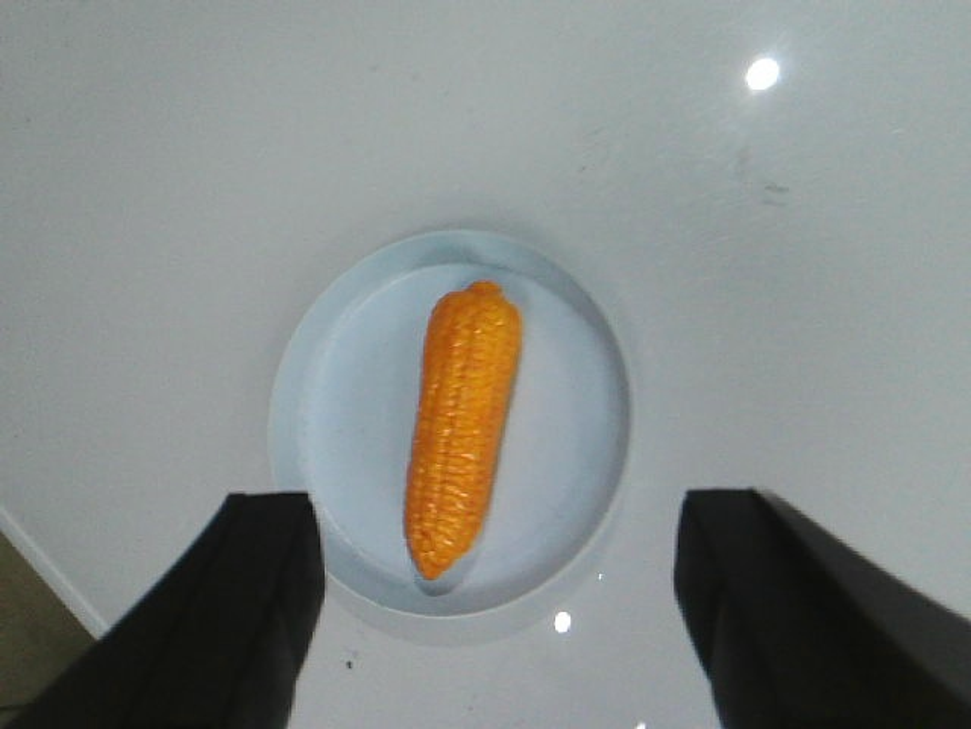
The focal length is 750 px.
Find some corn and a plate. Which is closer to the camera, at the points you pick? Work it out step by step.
Corn: at (474, 334), depth ≈ 33.7 cm
Plate: at (345, 391), depth ≈ 39.4 cm
Compare the depths: 33.7 < 39.4
Closer: corn
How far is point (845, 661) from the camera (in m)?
0.078
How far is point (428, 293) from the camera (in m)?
0.391
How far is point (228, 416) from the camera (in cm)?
40.9
